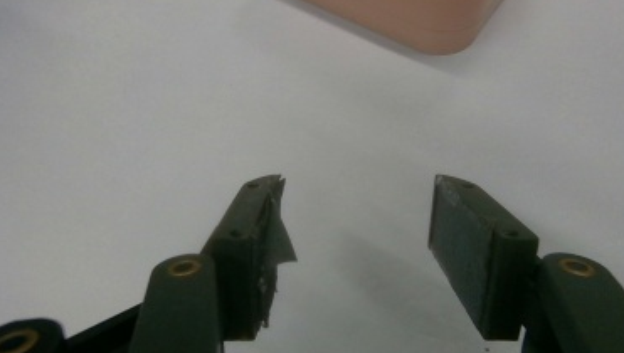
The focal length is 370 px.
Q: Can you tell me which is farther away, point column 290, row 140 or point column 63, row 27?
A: Point column 63, row 27
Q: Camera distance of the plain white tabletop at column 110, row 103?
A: 188 millimetres
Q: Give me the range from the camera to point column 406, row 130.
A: 167 millimetres
